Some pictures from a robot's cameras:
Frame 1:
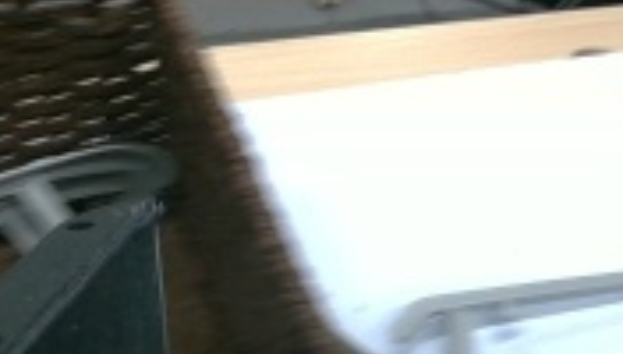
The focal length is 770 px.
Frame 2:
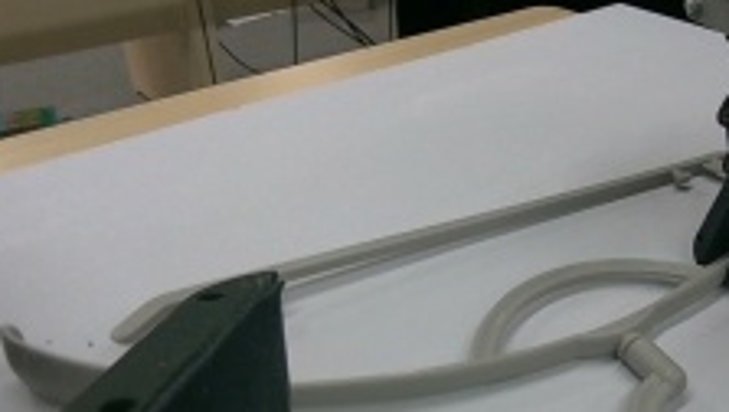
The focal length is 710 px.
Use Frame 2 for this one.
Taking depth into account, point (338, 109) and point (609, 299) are 9.8 inches apart.
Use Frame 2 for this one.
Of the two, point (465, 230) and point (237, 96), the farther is point (237, 96).
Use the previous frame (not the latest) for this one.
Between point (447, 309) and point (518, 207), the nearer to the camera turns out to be point (447, 309).
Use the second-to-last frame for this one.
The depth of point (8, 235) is 13.3 inches.
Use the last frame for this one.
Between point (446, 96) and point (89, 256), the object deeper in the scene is point (446, 96).
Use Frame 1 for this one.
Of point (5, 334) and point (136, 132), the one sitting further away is point (136, 132).
